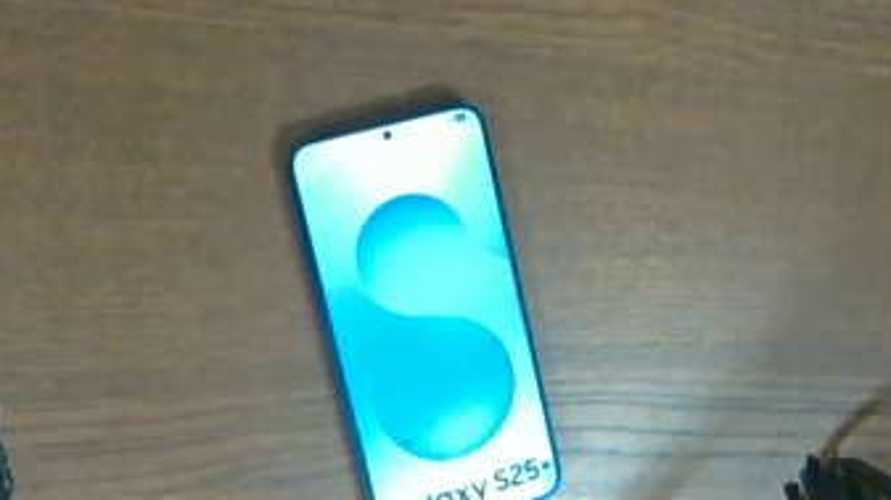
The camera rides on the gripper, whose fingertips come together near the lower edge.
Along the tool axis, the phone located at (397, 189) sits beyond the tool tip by 8 inches.
